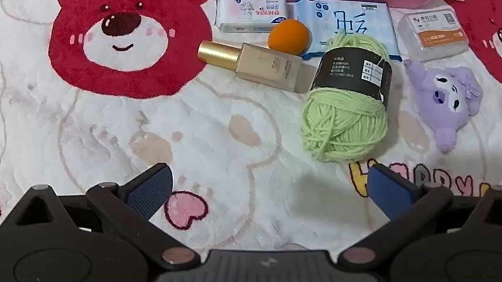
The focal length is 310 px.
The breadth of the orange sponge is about 4.5 centimetres.
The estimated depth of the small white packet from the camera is 34.3 centimetres.
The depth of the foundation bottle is 30.5 centimetres.
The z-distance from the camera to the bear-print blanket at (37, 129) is 26.6 centimetres.
